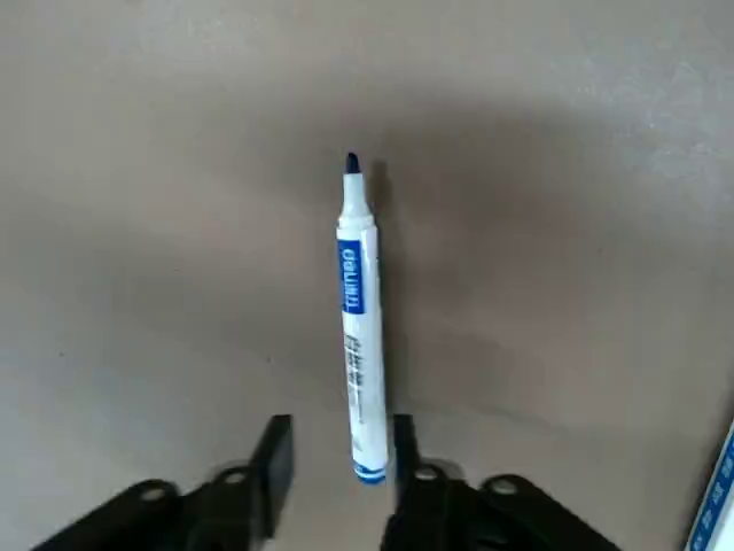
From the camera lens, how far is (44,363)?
0.850 feet

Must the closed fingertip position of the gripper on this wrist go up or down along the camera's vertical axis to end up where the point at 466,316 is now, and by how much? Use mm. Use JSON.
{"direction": "up", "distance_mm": 40}

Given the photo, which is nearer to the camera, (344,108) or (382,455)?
(344,108)

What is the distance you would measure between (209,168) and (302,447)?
0.135 metres

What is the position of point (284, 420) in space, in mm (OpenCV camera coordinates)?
(-28, 48, 147)

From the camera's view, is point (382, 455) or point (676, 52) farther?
point (382, 455)

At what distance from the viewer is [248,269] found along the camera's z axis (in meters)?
0.194

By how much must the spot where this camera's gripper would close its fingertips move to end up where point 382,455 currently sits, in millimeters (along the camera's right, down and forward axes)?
(14, 19, 28)

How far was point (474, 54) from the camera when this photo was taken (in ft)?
0.470

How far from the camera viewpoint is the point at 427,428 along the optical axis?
0.616 ft

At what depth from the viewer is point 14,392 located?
0.907ft

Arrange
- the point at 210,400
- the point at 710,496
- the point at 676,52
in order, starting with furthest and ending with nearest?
the point at 210,400 → the point at 710,496 → the point at 676,52

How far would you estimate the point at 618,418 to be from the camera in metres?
0.161

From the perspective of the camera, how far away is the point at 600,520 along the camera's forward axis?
0.174 metres

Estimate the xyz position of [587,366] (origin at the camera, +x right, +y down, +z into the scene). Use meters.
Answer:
(0.079, 0.032, 0.159)

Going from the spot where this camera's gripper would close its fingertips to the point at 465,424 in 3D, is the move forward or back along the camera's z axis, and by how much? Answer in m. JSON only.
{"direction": "forward", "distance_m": 0.026}

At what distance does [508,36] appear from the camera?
13.9 cm

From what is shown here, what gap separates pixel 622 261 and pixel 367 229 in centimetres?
8.6

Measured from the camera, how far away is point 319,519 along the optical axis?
0.222 metres

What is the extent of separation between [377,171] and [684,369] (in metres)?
0.126

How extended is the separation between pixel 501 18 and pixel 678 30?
4.9cm

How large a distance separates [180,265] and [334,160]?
0.092 metres

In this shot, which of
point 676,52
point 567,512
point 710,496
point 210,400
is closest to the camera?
point 567,512

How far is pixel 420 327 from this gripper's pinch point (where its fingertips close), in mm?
50

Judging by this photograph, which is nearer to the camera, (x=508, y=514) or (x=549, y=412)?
(x=508, y=514)

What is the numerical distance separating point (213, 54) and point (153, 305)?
120 mm

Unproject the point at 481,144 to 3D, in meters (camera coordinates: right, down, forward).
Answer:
(0.038, -0.045, 0.150)
